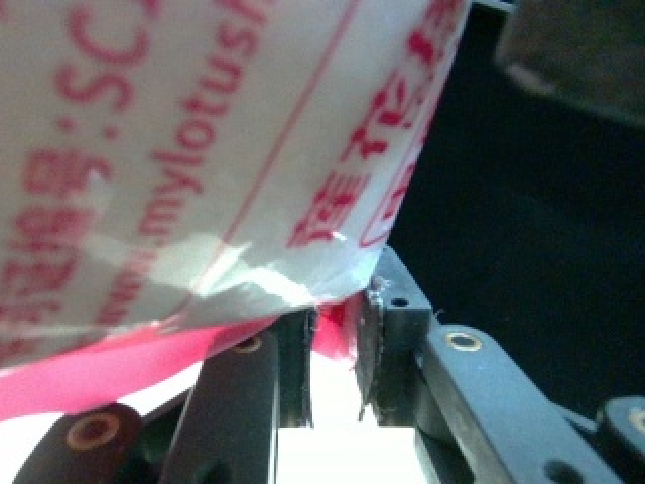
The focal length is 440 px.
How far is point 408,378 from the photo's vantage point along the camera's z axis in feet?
0.271

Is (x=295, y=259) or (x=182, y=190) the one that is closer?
(x=182, y=190)

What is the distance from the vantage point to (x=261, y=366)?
68 millimetres

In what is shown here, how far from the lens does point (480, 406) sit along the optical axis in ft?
0.200

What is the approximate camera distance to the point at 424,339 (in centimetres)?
7.9

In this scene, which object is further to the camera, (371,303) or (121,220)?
(371,303)

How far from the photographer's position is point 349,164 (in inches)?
2.58

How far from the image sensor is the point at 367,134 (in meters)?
0.069

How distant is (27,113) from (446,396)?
6.6 cm

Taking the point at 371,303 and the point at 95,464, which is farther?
the point at 371,303

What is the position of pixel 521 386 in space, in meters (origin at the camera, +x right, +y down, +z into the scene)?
(0.029, 0.021, 0.065)

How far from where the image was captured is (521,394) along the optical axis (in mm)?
64

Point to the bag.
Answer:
[115,172]

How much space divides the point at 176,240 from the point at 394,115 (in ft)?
0.137

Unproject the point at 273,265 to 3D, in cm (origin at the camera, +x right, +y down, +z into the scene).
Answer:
(-0.7, 0.3, 6.4)

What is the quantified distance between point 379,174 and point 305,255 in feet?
0.053

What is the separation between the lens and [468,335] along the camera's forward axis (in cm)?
7.8
